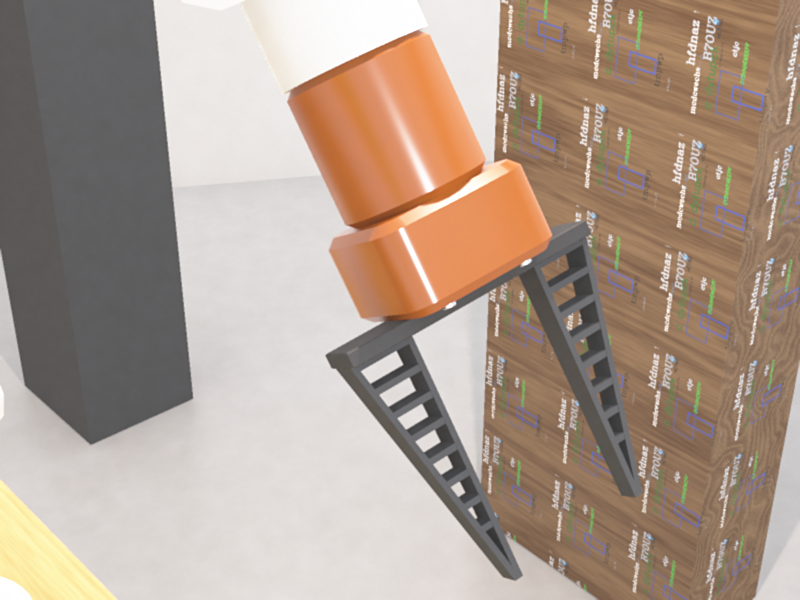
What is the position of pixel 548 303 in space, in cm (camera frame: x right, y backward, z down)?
(5.5, -48.1, 0.1)

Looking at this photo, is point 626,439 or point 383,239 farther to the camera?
point 626,439

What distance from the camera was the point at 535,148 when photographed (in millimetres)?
1820

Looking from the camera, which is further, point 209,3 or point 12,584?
point 12,584

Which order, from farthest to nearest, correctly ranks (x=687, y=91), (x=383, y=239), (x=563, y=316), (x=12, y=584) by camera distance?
1. (x=687, y=91)
2. (x=12, y=584)
3. (x=563, y=316)
4. (x=383, y=239)

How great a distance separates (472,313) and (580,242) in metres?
2.342

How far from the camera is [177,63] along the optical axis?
10.517ft

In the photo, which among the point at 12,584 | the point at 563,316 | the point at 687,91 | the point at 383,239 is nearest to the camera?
the point at 383,239

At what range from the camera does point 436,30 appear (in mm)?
3294

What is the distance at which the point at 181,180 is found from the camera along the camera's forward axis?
3.365 meters

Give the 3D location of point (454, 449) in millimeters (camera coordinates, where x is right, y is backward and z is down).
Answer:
(19, -460, 53)

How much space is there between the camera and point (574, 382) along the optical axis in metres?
0.491

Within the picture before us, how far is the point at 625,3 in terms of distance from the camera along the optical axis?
5.280 ft

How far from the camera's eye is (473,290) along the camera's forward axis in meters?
0.445

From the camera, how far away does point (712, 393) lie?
1723mm

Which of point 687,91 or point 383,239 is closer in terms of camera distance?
point 383,239

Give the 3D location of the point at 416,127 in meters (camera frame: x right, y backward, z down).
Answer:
(0.006, -0.436, -0.058)

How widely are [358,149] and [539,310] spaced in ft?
0.329

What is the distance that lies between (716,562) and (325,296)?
122.8 cm

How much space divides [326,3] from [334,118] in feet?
0.124

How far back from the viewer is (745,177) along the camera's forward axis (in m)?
1.560

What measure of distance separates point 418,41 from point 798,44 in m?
1.177

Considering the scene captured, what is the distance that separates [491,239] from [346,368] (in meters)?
0.067
